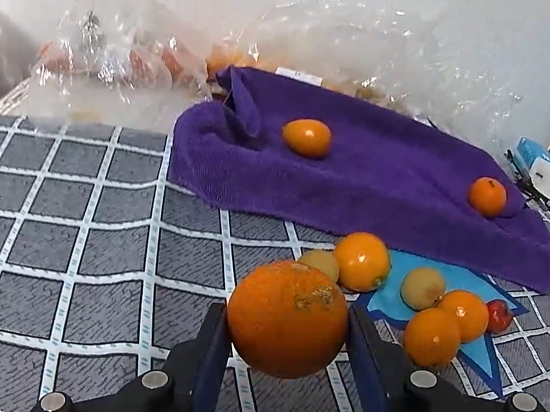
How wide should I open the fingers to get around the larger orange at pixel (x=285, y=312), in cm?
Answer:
3.7 cm.
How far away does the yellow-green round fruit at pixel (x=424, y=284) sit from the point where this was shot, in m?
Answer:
0.193 m.
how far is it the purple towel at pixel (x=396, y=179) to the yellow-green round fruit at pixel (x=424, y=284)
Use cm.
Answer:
14.8 cm.
